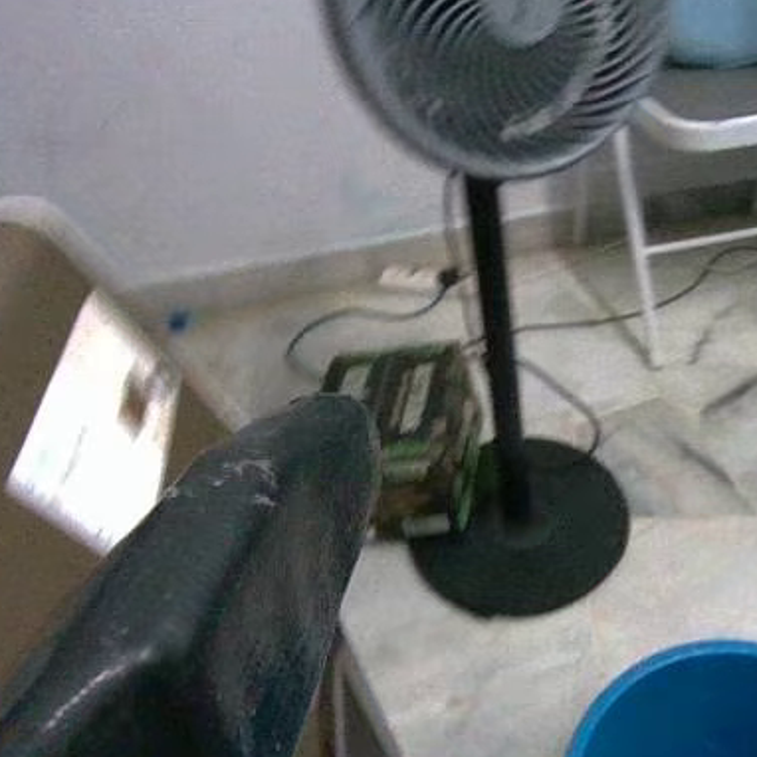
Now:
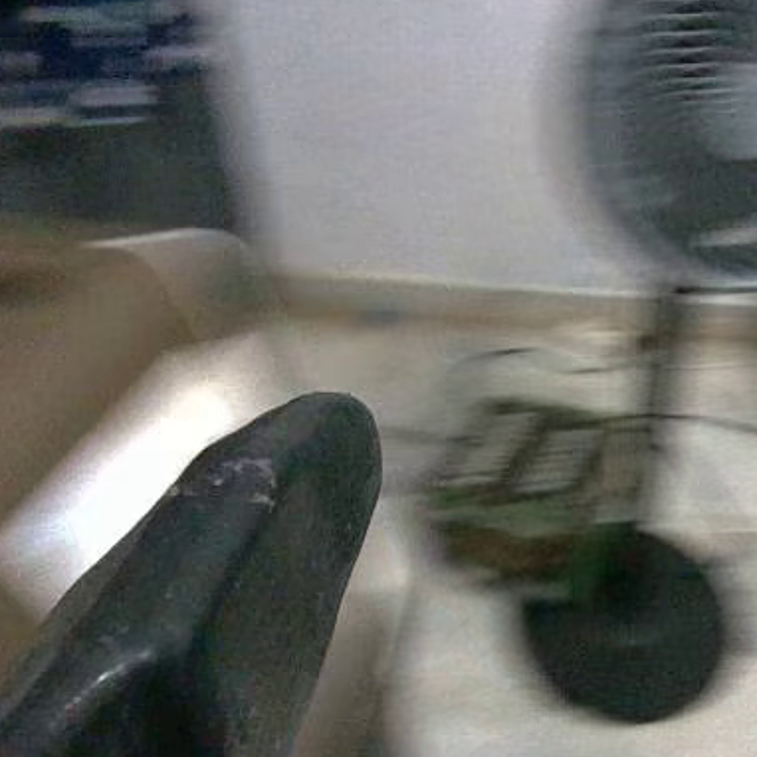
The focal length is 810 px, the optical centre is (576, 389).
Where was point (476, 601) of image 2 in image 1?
[374, 553]
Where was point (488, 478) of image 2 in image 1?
hidden
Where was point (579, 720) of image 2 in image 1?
[503, 625]
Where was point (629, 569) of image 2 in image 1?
[508, 476]
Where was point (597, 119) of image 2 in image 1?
[370, 35]
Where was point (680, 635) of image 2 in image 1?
[571, 521]
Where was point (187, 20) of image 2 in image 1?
out of view
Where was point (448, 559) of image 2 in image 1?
hidden
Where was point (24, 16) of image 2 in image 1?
out of view
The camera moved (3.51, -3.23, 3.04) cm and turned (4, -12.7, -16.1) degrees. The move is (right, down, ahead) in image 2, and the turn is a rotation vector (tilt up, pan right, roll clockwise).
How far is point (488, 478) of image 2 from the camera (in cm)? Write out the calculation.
Same point in image 1: hidden, so can't triangulate
Estimated depth ≈ 96.1 cm
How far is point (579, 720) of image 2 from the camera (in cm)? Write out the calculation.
Same point in image 1: (503, 625)
Lens distortion: small
Corrected for the turn = (503, 625) rotated by (-4, 12.7, 16.1) degrees = (609, 681)
Parallax in y = 681 − 720 = -39 px
Pixels from centre = 681 − 389 = 292 px
Depth = (focal length × move down − pixels from centre × move ahead) ÷ parallax = (810 × (-3.23) − 292 × 3.04) ÷ (-39) = (-2616.3 − 887.68) ÷ (-39) = -3503.98 ÷ (-39) = 89.8 cm
